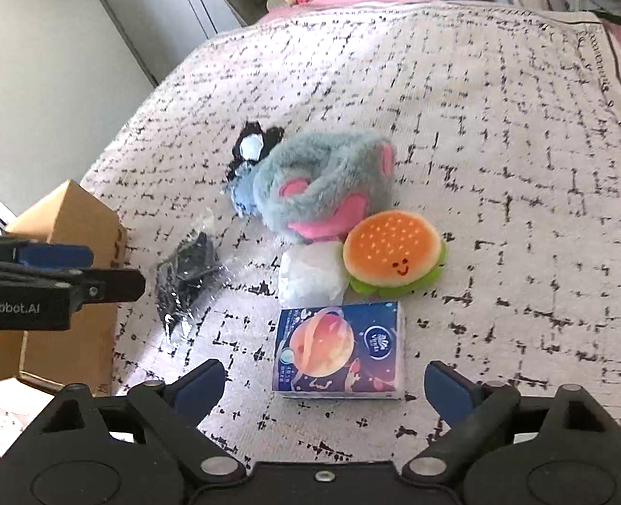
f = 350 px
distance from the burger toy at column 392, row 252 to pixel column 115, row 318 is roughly 26.5 centimeters
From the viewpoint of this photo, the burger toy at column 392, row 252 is 20.1 centimeters away.
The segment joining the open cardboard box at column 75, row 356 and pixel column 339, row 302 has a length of 21.9 centimeters.
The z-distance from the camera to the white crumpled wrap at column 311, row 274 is 21.7 centimeters.
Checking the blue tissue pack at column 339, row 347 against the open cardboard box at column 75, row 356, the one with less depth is the blue tissue pack.
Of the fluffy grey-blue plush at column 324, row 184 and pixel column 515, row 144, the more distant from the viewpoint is pixel column 515, row 144.
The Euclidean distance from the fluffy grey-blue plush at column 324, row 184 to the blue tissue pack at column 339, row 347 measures 9.4 centimeters.
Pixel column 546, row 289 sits 18.9 centimeters from the camera.
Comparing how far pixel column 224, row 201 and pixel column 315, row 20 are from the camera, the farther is pixel column 315, row 20.
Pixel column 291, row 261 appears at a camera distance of 22.6 centimeters.
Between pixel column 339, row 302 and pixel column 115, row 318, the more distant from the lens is pixel column 115, row 318.
